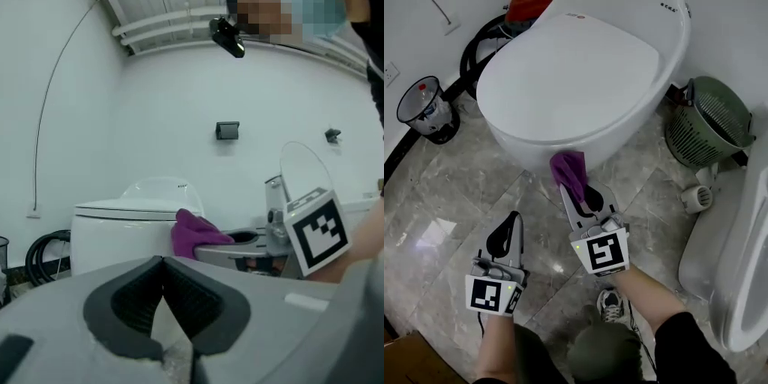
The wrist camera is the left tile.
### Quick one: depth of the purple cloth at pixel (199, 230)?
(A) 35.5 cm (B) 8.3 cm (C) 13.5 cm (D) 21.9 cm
(D) 21.9 cm

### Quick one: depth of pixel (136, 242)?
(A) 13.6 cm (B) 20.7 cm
(B) 20.7 cm

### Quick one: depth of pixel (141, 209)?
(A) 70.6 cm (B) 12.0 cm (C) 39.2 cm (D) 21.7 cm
(D) 21.7 cm

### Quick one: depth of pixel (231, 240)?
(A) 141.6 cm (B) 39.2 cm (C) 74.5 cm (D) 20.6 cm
(D) 20.6 cm

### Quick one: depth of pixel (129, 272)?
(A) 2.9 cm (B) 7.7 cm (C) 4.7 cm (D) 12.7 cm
(B) 7.7 cm

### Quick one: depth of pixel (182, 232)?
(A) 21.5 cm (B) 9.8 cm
(A) 21.5 cm

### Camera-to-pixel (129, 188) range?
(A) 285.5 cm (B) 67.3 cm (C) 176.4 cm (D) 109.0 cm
(B) 67.3 cm

